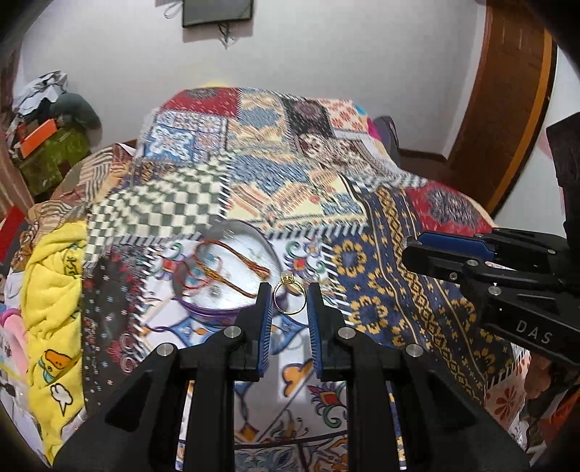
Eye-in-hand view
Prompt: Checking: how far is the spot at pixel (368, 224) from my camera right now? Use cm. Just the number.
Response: 26.4

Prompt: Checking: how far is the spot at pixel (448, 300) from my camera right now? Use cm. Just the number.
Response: 20.7

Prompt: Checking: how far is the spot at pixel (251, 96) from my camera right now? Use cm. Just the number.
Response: 63.6

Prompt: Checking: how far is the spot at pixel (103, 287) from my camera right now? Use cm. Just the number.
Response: 18.0

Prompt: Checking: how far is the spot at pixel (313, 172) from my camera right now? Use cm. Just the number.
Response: 31.6

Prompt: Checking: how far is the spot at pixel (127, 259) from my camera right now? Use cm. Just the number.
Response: 20.4

